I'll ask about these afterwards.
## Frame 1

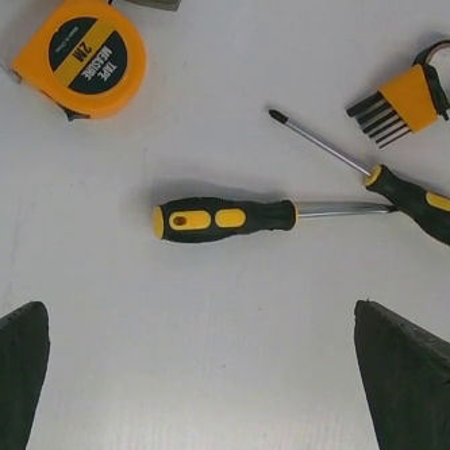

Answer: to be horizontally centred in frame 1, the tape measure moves right.
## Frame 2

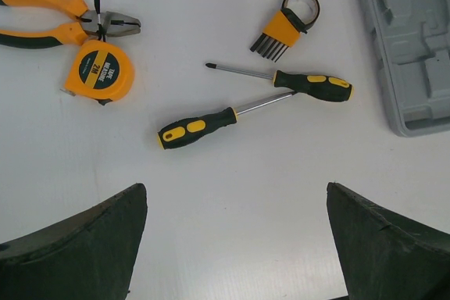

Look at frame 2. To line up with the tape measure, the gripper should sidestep left.
